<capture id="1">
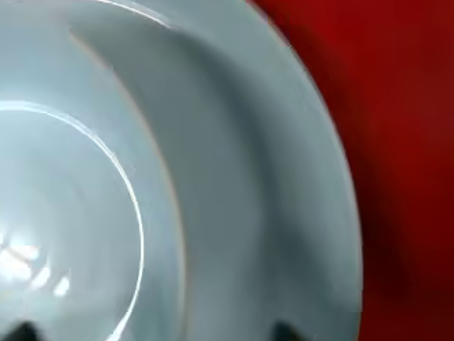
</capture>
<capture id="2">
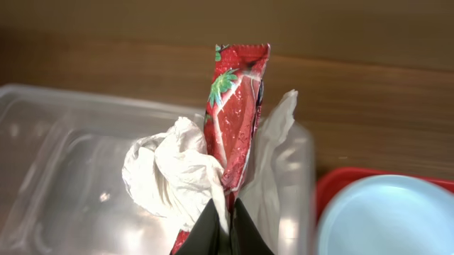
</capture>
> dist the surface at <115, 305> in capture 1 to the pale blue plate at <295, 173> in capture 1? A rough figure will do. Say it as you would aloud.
sixty-five millimetres
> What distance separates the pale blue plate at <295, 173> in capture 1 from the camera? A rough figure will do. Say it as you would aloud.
one hundred twenty-one millimetres
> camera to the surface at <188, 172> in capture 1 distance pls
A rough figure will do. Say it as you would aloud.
one hundred thirty-four millimetres
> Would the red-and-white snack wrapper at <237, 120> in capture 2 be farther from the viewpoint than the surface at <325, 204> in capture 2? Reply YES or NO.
NO
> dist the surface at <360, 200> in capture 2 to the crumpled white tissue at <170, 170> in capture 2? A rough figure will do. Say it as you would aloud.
two hundred sixty millimetres
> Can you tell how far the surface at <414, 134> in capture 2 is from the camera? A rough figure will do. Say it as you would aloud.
three hundred one millimetres
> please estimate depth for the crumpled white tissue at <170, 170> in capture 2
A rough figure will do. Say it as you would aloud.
ninety-eight millimetres
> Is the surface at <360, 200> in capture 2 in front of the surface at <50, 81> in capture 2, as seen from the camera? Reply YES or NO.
YES
